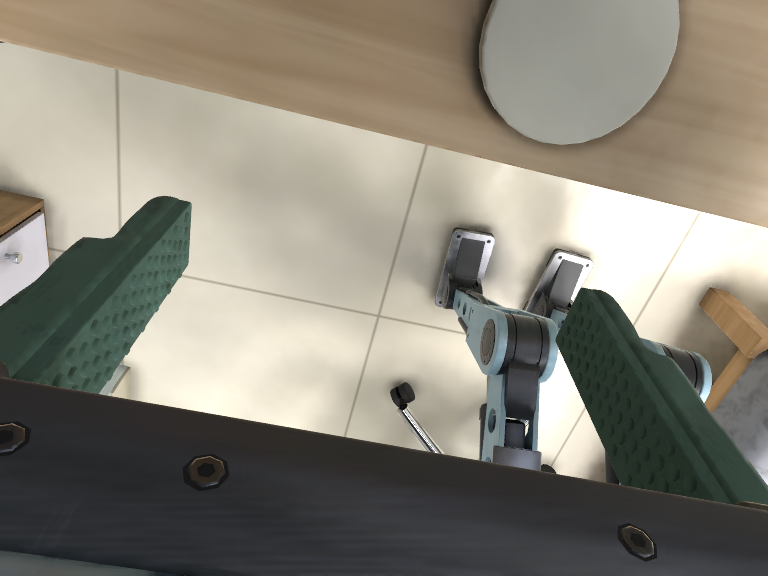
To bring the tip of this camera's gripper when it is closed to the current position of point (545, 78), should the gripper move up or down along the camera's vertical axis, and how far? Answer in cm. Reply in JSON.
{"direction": "up", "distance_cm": 10.7}

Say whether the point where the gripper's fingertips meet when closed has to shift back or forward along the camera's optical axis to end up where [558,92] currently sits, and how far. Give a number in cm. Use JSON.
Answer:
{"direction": "forward", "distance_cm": 13.0}

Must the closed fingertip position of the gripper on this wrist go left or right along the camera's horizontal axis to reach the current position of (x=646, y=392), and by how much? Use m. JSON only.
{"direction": "right", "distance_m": 0.056}

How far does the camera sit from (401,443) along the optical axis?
1481 millimetres

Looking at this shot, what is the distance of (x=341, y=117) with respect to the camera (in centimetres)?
30.3

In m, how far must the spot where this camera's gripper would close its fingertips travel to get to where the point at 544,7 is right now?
0.191

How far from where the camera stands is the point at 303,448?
0.206ft

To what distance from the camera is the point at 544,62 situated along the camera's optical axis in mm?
275

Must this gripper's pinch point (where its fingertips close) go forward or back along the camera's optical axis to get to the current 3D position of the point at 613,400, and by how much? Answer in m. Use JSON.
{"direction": "back", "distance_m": 0.028}

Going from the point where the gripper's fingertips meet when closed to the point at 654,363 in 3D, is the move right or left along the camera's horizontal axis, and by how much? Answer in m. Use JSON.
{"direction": "right", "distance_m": 0.062}

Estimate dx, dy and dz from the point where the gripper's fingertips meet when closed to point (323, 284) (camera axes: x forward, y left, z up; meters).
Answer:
(1.067, 0.140, 0.004)

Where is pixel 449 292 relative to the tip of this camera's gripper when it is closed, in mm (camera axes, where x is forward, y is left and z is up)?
(965, -138, -13)

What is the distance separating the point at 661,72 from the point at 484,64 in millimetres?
93

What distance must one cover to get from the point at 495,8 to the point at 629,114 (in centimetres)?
9.3

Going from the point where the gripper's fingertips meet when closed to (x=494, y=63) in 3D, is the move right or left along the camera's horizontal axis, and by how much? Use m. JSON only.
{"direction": "right", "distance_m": 0.057}

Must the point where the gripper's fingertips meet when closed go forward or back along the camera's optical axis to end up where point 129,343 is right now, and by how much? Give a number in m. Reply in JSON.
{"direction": "back", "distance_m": 0.039}

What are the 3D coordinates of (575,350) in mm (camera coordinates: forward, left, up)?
(148, -54, -17)

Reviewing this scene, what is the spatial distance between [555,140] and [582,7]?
66 mm

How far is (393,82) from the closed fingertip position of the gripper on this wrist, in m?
0.178

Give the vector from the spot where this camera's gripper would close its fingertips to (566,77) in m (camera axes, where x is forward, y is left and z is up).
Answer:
(0.126, -0.095, 0.107)
